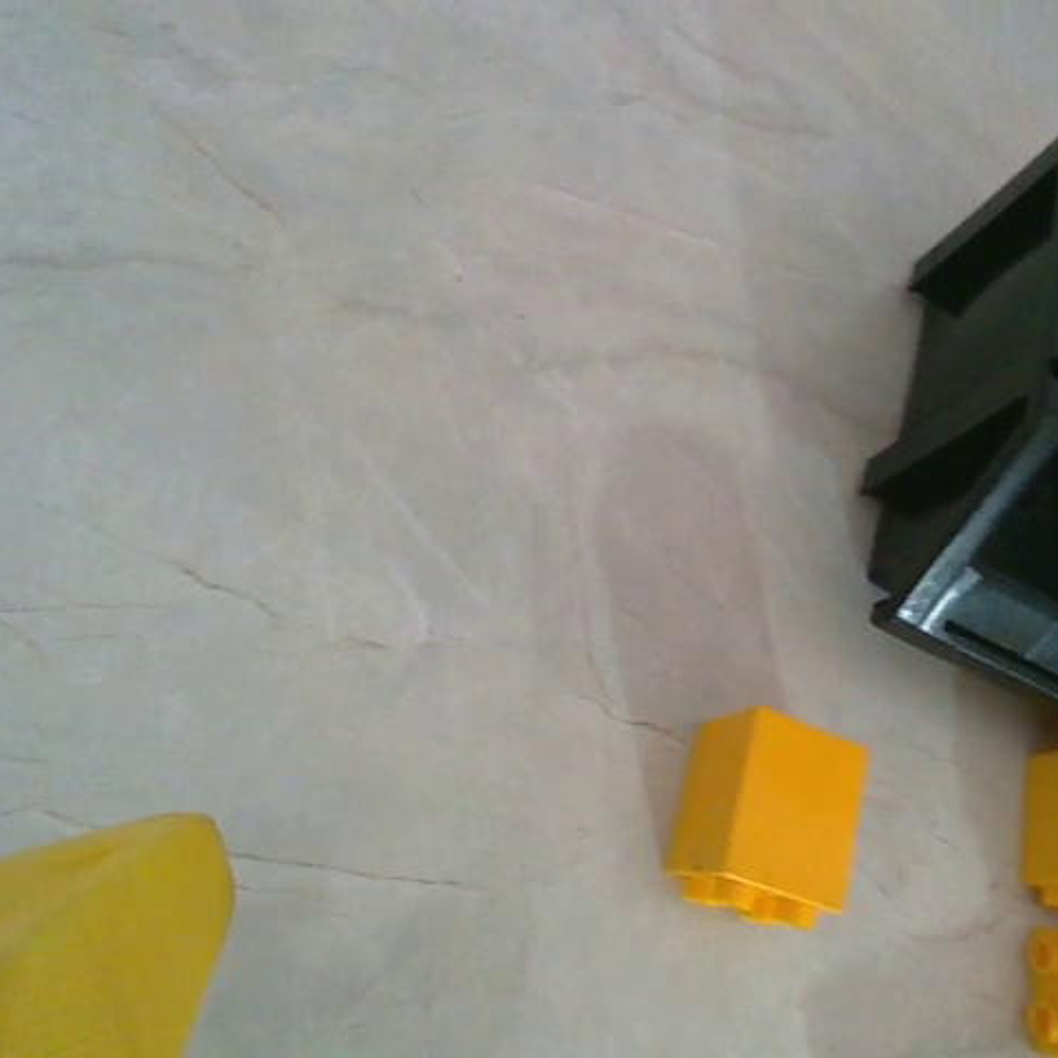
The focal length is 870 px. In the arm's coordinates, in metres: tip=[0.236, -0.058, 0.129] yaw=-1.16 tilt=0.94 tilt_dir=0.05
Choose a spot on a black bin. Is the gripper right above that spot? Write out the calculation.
Black bin: pixel (997, 375)
Going straight down, the gripper lands at: (433, 880)
Gap right in the picture ≈ 0.126 m
Gap up in the picture ≈ 0.125 m
Picture right, in the arm's axes = (cos(yaw), sin(yaw)) = (cos(-1.16), sin(-1.16)) = (0.399, -0.917)
Picture up, in the arm's axes = (-sin(yaw), cos(yaw)) = (0.917, 0.399)
Move = gap right * picture right + gap up * picture up = 0.126 * (0.399, -0.917) + 0.125 * (0.917, 0.399) = (0.165, -0.066) m
New position = tip + move = (0.236, -0.058) + (0.165, -0.066) = (0.401, -0.124) m
Distance to move = sqrt(0.165^2 + (-0.066)^2) = 0.178 m
Lined up (within 0.02 m)? 0.178 >= 0.02, so no
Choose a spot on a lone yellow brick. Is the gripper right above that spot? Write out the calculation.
Lone yellow brick: pixel (768, 814)
Going straight down, the gripper lands at: (433, 880)
Gap right in the picture ≈ 0.066 m
Gap up in the picture ≈ 0.013 m
Picture right, in the arm's axes = (cos(yaw), sin(yaw)) = (cos(-1.16), sin(-1.16)) = (0.399, -0.917)
Picture up, in the arm's axes = (-sin(yaw), cos(yaw)) = (0.917, 0.399)
Move = gap right * picture right + gap up * picture up = 0.066 * (0.399, -0.917) + 0.013 * (0.917, 0.399) = (0.038, -0.055) m
New position = tip + move = (0.236, -0.058) + (0.038, -0.055) = (0.274, -0.113) m
Distance to move = sqrt(0.038^2 + (-0.055)^2) = 0.067 m
Lined up (within 0.02 m)? 0.067 >= 0.02, so no
